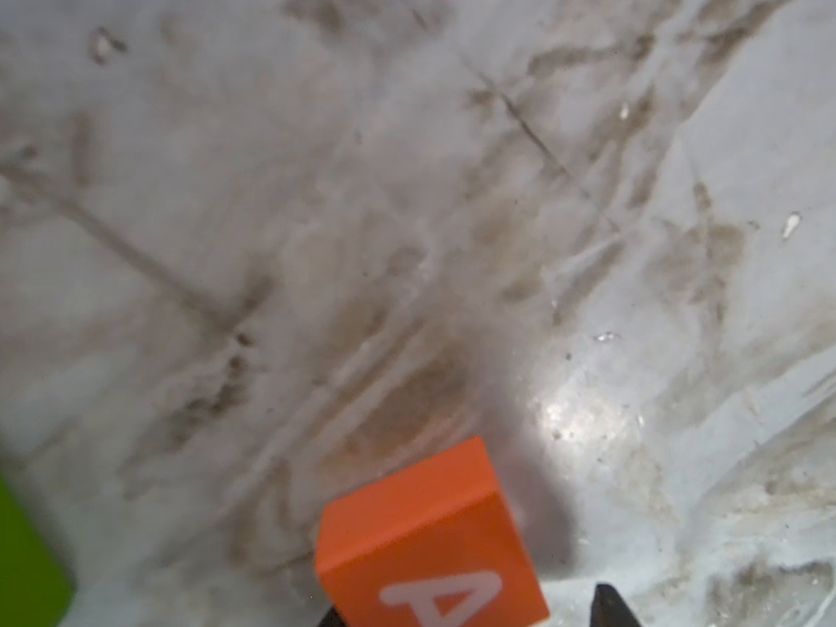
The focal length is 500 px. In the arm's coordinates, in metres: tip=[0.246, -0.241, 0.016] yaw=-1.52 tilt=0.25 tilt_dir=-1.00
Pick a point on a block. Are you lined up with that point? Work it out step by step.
Block: pixel (425, 569)
Going straight down, the gripper lands at: (477, 591)
Gap right in the picture ≈ -0.012 m
Gap up in the picture ≈ 0.023 m
Picture right, in the arm's axes = (cos(yaw), sin(yaw)) = (cos(-1.52), sin(-1.52)) = (0.051, -0.999)
Picture up, in the arm's axes = (-sin(yaw), cos(yaw)) = (0.999, 0.051)
Move = gap right * picture right + gap up * picture up = -0.012 * (0.051, -0.999) + 0.023 * (0.999, 0.051) = (0.022, 0.013) m
Goal = tip + move = (0.246, -0.241) + (0.022, 0.013) = (0.268, -0.228) m
Length of the move = sqrt(0.022^2 + 0.013^2) = 0.026 m
Lined up (within 0.02 m)? 0.026 >= 0.02, so no
